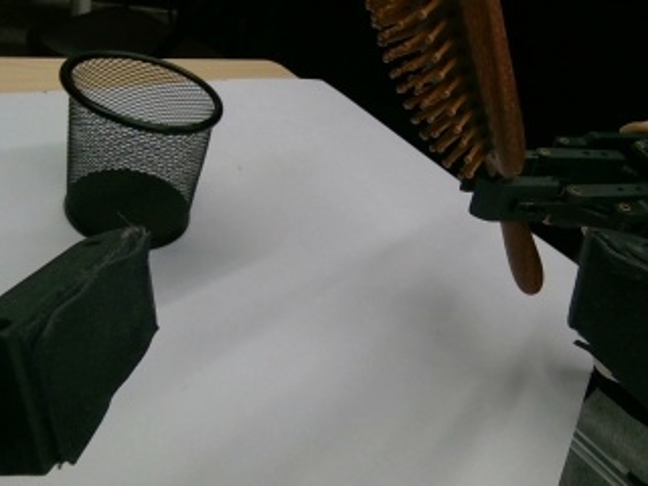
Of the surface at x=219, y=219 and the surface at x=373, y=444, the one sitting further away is the surface at x=219, y=219.
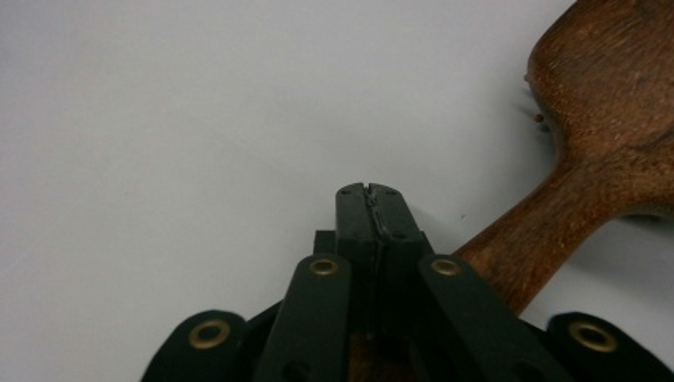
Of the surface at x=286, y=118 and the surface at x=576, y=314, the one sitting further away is the surface at x=286, y=118.
